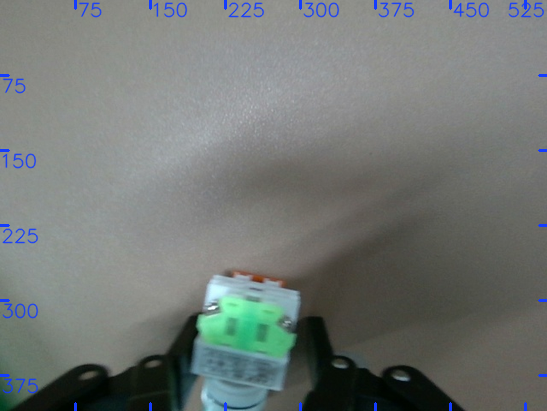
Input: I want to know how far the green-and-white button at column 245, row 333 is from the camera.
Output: 5.2 in
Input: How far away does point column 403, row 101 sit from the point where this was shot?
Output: 5.3 in
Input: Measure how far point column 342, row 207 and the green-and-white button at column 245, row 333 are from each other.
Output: 2.6 in
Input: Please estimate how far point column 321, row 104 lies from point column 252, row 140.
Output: 1.3 in
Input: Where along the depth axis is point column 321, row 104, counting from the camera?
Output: 5.4 in
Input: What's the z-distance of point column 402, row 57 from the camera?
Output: 5.2 in
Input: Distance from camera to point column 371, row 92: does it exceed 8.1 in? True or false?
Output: false
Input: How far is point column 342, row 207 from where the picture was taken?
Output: 5.6 in
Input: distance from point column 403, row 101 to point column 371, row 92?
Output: 0.5 in
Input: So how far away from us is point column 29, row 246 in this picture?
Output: 6.0 in
